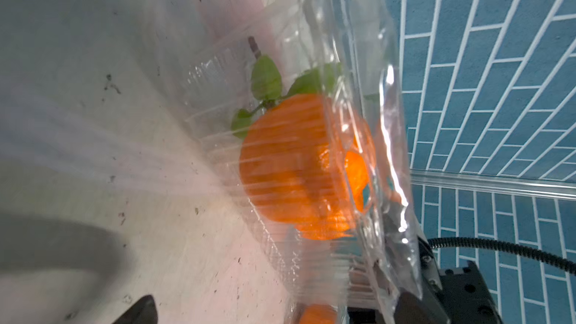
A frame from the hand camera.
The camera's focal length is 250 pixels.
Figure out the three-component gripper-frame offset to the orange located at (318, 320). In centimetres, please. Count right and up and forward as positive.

[+4.8, -19.8, +11.3]

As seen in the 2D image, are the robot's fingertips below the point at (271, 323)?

no

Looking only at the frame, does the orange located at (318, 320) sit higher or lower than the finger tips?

lower

